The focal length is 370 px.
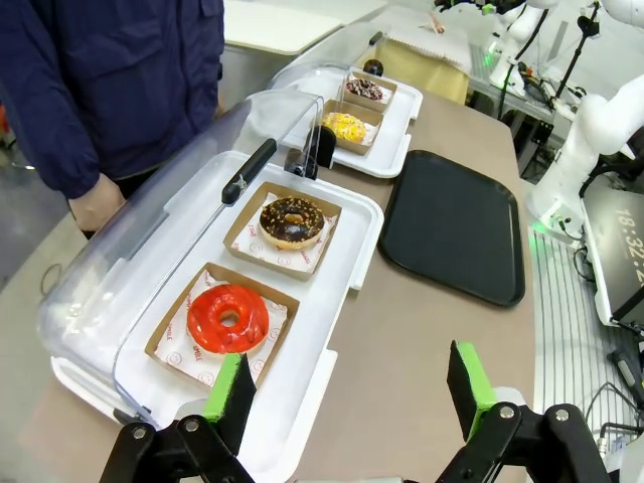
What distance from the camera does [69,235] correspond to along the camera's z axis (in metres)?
1.362

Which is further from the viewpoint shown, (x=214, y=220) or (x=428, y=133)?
(x=428, y=133)

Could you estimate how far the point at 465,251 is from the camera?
0.590 m

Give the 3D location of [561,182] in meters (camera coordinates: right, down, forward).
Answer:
(0.650, -0.174, 0.829)

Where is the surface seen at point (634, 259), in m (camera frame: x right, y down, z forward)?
(0.721, 0.028, 0.618)

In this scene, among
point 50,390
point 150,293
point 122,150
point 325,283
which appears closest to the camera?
point 50,390

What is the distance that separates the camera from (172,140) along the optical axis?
0.617 m

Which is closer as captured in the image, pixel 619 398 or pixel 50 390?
pixel 50 390

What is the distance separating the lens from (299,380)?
39.5 centimetres

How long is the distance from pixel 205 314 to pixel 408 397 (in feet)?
0.845

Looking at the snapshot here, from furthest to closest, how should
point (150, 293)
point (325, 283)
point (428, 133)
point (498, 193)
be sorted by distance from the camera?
point (428, 133), point (498, 193), point (325, 283), point (150, 293)

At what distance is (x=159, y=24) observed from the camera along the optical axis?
1.511 ft

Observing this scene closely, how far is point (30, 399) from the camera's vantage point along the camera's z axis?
0.911m

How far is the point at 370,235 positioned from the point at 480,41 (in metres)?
2.155

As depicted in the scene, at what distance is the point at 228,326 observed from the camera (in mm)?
408

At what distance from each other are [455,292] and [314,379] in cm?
26.8

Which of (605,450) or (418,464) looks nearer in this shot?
(418,464)

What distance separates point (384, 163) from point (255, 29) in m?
0.859

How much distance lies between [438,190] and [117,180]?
615mm

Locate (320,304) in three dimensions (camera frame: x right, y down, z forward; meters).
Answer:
(-0.002, 0.074, 0.469)

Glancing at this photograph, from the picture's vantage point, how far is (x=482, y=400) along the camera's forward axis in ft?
0.319

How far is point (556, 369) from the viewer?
61.8 cm

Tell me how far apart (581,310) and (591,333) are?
0.217ft
